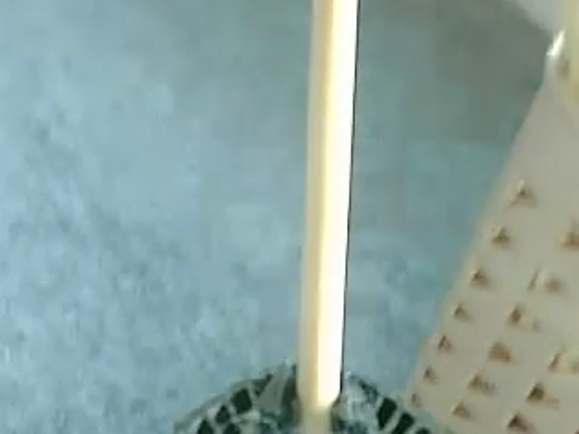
The spot at pixel (467, 337) from the spot at pixel (572, 276), distance? I need it in centimetres. Roughly is fine.
=> 5 cm
The spot at pixel (85, 256) from the spot at pixel (98, 422), distance? I need it in centimetres. Roughly is fine.
=> 7 cm
The spot at pixel (548, 295) from the spot at pixel (552, 70), distance? I need it in centimetres. Roughly is fine.
=> 6 cm
Please report the distance between the lens and the spot at pixel (572, 276). I need it in centimetres. Roughly is fine.
=> 19 cm
